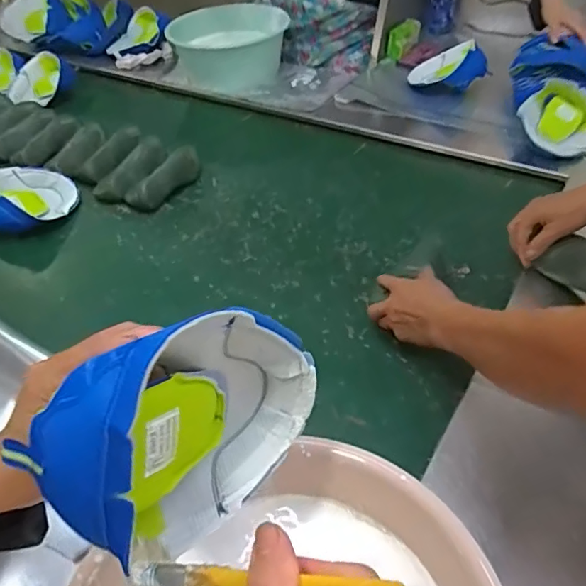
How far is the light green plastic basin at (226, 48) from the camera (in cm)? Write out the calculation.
Edge pixels: (165, 28), (287, 28)
Actual size ≈ 32.9 cm
Size in pixels = 287 - 165 = 122 px
Focal length ≈ 520 px
Distance from the camera = focal length · actual size / size in pixels = 520 · 32.9 / 122 = 140.2 cm
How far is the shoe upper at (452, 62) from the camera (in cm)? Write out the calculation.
Edge pixels: (410, 86), (482, 50)
Actual size ≈ 18.7 cm
Size in pixels = √((482 - 410)² + (86 - 50)²) = 80 px
Distance from the camera = focal length · actual size / size in pixels = 520 · 18.7 / 80 = 121.5 cm
